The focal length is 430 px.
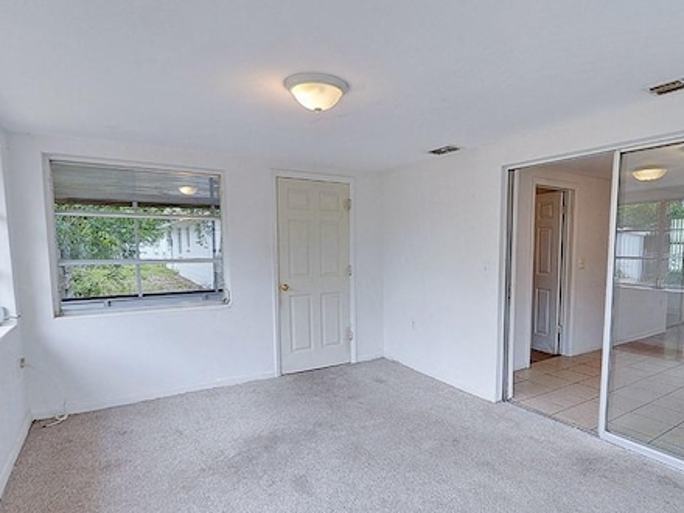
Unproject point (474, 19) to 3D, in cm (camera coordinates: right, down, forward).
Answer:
(53, -92, 169)

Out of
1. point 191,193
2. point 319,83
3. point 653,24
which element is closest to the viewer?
point 653,24

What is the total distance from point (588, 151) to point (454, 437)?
7.35 ft

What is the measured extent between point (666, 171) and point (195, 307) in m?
3.94

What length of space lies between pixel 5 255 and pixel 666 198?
4.61 metres

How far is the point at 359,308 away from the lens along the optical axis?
5.05 metres

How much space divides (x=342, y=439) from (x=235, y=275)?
79.2 inches

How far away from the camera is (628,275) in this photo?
2753 millimetres

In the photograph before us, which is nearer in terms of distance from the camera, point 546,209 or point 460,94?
point 460,94

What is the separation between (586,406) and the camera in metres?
3.36

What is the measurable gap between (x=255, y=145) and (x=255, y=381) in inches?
89.5

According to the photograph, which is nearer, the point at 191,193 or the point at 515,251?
the point at 515,251

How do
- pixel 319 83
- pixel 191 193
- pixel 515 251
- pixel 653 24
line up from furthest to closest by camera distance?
pixel 191 193, pixel 515 251, pixel 319 83, pixel 653 24

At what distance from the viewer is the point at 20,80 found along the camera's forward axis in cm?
261

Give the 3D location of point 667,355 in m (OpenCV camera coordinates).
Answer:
(2.21, 0.67, 2.63)

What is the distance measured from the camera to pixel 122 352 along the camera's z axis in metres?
3.97

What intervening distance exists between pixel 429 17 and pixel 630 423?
287 centimetres

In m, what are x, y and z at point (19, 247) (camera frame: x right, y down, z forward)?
(-2.44, -0.05, 3.71)

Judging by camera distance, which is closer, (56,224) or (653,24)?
(653,24)

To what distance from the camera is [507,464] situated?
2.57m

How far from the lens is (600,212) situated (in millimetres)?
5056

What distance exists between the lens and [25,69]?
96.7 inches

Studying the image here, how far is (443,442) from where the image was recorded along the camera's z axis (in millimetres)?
2911
